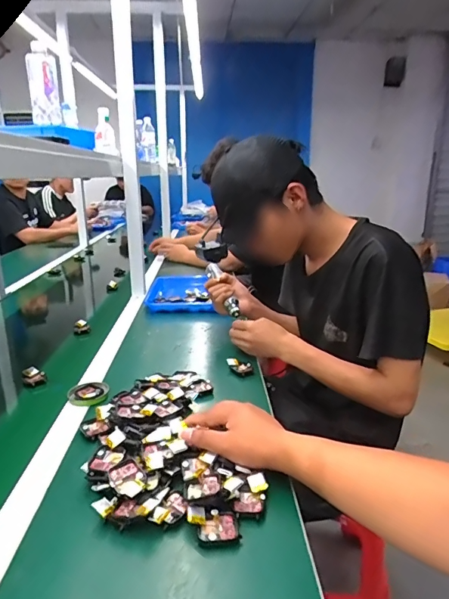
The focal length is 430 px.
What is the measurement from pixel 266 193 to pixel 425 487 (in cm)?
54.9

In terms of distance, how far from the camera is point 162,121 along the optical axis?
88.66 inches

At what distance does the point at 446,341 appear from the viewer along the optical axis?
253.9 cm

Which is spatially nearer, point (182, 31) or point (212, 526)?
point (212, 526)

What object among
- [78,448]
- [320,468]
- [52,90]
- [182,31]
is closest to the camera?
[320,468]

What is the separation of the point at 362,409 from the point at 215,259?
1.377 feet

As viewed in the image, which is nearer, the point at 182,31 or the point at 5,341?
the point at 5,341

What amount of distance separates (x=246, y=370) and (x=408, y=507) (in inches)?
17.67

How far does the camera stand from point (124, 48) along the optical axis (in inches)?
46.53

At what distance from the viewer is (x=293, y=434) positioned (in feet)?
1.74

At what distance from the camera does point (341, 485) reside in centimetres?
45.7

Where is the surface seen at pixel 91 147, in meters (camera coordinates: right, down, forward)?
(-0.292, -0.334, 0.938)

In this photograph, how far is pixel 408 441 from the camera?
1787 mm

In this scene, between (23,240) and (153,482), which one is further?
(23,240)

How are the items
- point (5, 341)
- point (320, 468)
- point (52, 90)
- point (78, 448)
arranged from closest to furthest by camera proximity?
point (320, 468), point (78, 448), point (52, 90), point (5, 341)

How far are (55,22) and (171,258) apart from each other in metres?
1.28

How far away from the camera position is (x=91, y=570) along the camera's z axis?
42.6cm

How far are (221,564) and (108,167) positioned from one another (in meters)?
1.01

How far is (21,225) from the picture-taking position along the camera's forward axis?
100.93 inches

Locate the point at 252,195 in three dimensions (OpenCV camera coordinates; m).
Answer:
(0.052, -0.192, 0.790)

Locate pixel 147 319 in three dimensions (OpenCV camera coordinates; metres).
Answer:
(-0.211, 0.054, 1.163)

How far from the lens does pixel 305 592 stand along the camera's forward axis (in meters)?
0.40

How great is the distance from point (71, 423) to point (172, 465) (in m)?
0.21
